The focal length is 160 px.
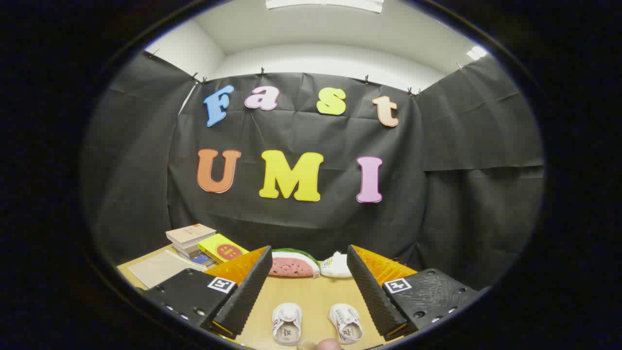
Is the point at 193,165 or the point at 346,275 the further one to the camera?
the point at 193,165

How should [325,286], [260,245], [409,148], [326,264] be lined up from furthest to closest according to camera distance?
[409,148] → [260,245] → [326,264] → [325,286]

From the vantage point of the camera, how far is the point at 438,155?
0.779 metres

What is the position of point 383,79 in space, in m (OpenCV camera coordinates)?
(0.564, -0.930, 0.949)

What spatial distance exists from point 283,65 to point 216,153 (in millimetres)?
947

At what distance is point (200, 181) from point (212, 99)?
72.7cm

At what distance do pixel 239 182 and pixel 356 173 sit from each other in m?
0.701

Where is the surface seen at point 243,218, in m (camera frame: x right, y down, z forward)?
(-0.430, 0.282, 0.838)

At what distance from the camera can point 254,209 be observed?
0.852m

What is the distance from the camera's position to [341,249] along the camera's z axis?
864mm

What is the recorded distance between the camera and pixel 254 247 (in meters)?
0.823

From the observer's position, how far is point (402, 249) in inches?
33.82

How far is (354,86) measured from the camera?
3.106 ft

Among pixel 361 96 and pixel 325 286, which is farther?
pixel 361 96

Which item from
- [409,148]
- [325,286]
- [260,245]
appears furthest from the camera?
[409,148]

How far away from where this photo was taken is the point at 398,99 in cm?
94.6

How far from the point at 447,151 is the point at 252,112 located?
1.286 meters

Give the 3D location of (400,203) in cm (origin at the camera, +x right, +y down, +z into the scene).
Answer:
(55.1, 19.7, 89.5)

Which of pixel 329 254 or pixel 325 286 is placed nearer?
pixel 325 286

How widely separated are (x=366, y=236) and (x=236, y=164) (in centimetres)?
95.9

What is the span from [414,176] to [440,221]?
1.311 ft

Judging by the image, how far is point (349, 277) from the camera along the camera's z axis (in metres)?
0.564

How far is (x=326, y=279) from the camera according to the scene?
0.554 metres
